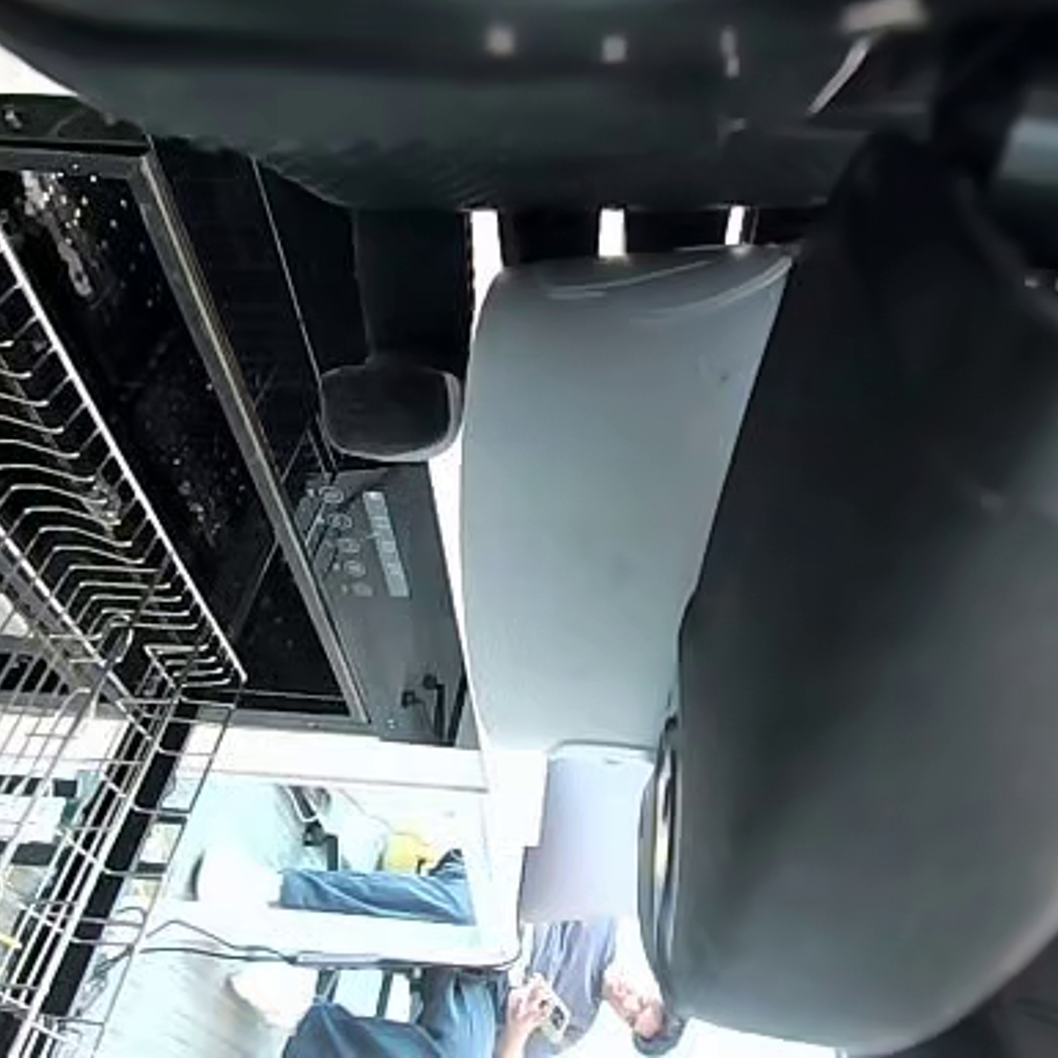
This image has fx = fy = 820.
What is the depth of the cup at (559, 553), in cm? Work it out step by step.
True span ≈ 6.2 cm
Opposite edges: (505, 748), (644, 253)
Span in the image = √((644 - 505)² + (748 - 253)²) = 514 px
Depth = focal length × true span / span in the image = 820 × 6.2 / 514 = 9.9 cm
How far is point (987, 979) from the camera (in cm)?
6.9
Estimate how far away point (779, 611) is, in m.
0.06
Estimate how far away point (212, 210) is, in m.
0.40
